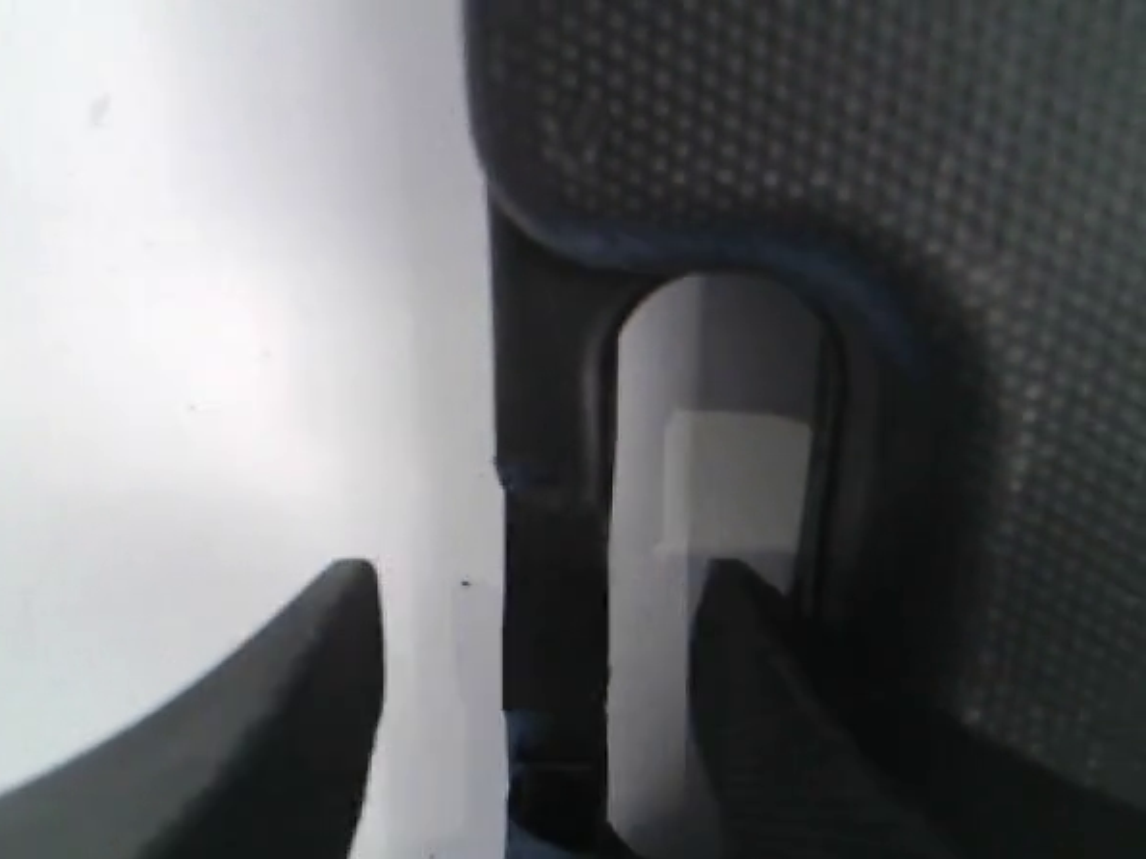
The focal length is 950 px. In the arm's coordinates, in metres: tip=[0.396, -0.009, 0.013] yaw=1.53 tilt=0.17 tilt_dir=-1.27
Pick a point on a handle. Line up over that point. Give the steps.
Handle: at (547, 426)
Going straight down, the gripper lands at: (573, 526)
Gap right in the picture ~ 0.001 m
Gap up in the picture ~ 0.034 m
Picture right, in the arm's axes = (cos(yaw), sin(yaw)) = (cos(1.53), sin(1.53)) = (0.041, 0.999)
Picture up, in the arm's axes = (-sin(yaw), cos(yaw)) = (-0.999, 0.041)
Move = gap right * picture right + gap up * picture up = 0.001 * (0.041, 0.999) + 0.034 * (-0.999, 0.041) = (-0.034, 0.002) m
Target = tip + move = (0.396, -0.009) + (-0.034, 0.002) = (0.362, -0.007) m
Length of the move = sqrt((-0.034)**2 + 0.002**2) = 0.034 m
Lined up already (within 0.02 m)? 0.034 >= 0.02, so no
